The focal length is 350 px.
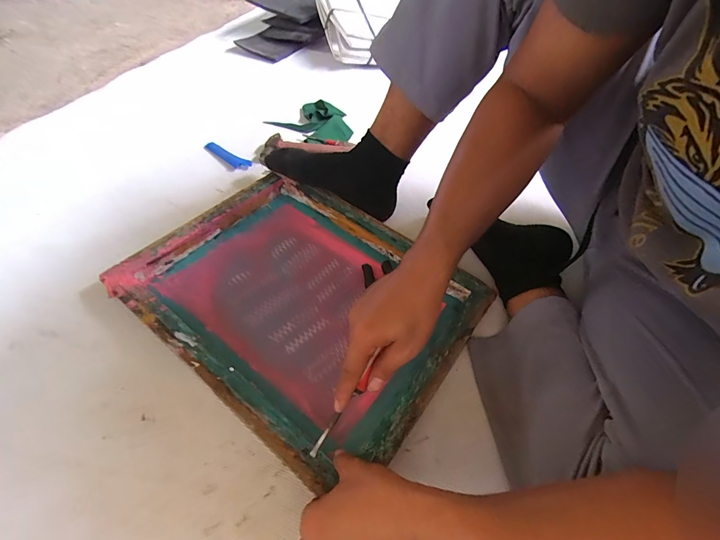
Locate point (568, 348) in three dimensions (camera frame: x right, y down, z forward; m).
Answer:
(0.245, 0.093, 0.411)

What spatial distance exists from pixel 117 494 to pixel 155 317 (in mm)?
194

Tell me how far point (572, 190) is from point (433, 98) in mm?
240

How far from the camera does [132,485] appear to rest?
1.223 ft

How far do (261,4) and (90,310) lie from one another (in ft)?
2.96

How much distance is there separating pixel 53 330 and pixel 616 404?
66.7cm

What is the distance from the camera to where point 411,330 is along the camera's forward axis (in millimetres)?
339

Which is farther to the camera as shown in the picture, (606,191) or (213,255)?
(213,255)

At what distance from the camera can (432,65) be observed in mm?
456

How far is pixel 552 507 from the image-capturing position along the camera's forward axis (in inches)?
10.04

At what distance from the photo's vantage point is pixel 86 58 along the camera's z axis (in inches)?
38.58

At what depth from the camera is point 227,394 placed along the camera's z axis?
40.4cm

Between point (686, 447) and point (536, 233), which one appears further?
point (536, 233)

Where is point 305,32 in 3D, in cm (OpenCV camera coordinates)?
(-15.5, -67.8, 99.6)

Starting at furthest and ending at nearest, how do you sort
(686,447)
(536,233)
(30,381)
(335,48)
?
(335,48), (536,233), (30,381), (686,447)

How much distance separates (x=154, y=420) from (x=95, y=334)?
159mm

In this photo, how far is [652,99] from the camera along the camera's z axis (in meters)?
0.26

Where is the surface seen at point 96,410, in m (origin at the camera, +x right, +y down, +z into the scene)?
(-0.312, 0.166, 0.412)

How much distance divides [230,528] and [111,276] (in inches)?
13.93

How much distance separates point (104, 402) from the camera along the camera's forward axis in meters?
0.42

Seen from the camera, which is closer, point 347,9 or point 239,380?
point 239,380

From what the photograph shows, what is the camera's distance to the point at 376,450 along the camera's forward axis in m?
0.38

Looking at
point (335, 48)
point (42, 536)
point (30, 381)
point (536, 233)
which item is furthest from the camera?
point (335, 48)
